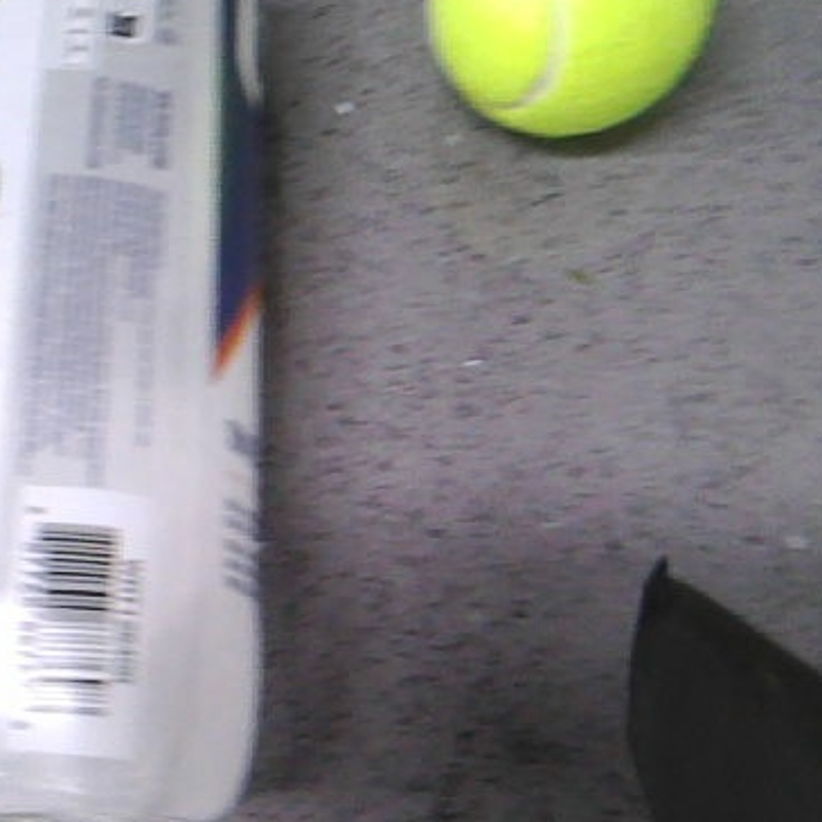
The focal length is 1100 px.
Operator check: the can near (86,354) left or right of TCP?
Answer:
Left, judging by the image.
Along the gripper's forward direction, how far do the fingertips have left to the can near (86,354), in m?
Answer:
Approx. 0.085m.
